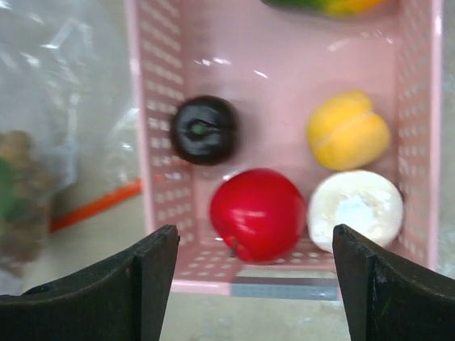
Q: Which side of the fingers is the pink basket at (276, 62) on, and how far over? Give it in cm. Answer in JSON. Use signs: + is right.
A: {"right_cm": 1.9}
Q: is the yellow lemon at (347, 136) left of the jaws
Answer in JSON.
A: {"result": false}
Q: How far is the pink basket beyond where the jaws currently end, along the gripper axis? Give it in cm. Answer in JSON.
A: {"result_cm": 19.6}
